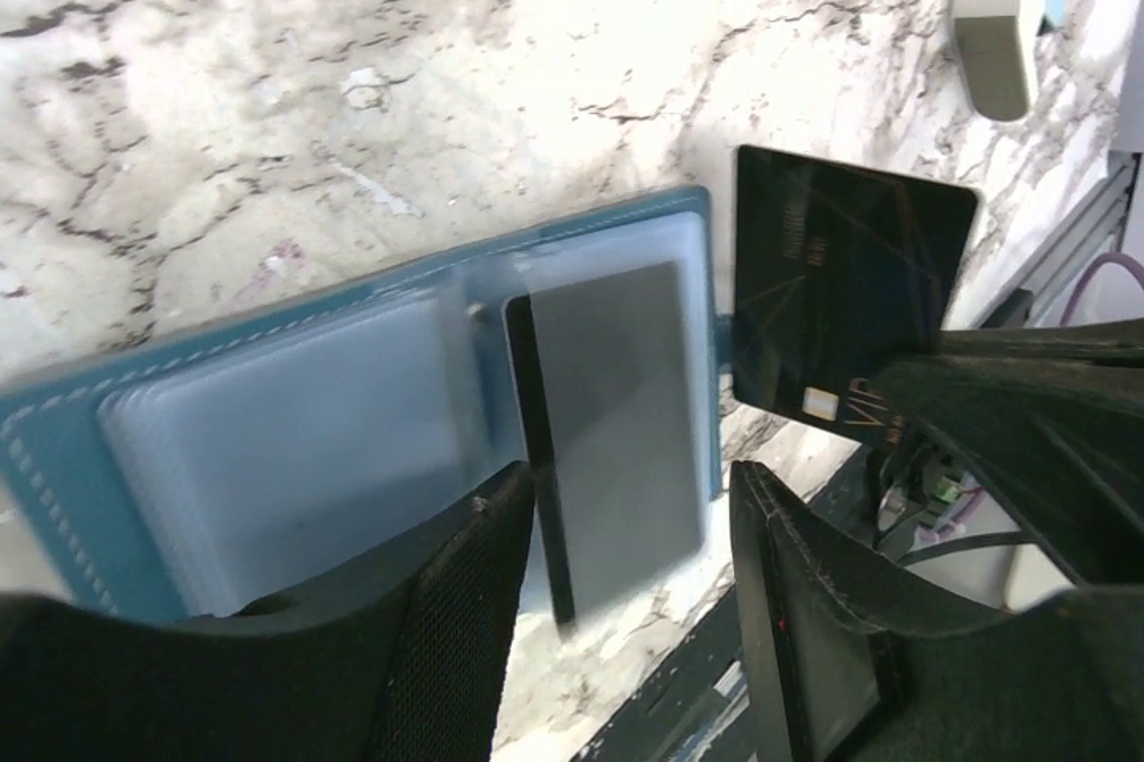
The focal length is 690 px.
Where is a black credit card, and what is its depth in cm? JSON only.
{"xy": [852, 234], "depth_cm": 15.6}
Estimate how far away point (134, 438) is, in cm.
10.3
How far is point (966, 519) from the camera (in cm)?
49.7
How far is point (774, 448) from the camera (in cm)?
27.3
